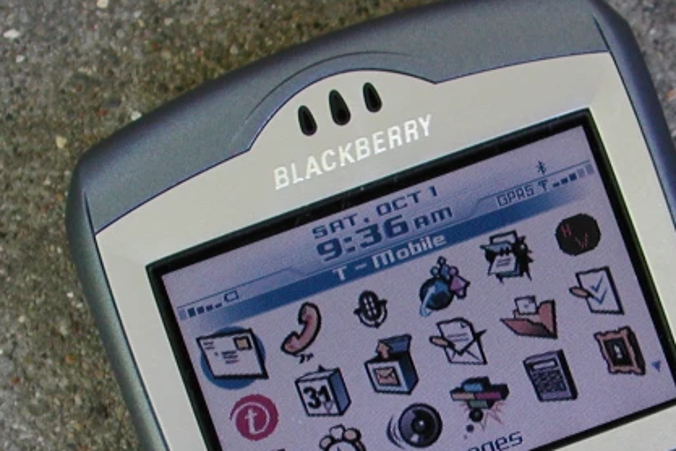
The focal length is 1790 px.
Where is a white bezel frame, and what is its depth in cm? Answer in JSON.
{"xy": [446, 137], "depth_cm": 22.2}
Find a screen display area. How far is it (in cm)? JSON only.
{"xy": [419, 335], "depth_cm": 22.2}
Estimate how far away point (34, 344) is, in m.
0.24
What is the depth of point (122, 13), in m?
0.24
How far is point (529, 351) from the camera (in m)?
0.22
